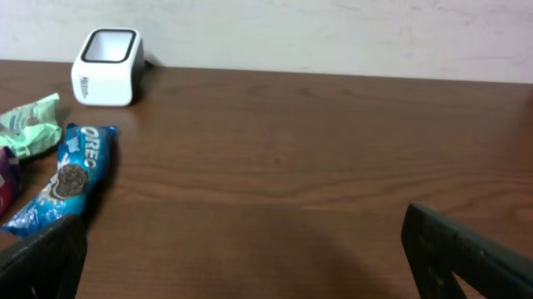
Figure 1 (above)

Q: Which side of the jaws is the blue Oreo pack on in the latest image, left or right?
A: left
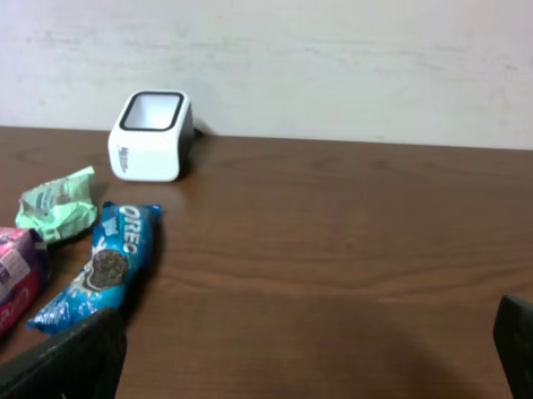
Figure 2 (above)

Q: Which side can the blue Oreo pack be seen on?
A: left
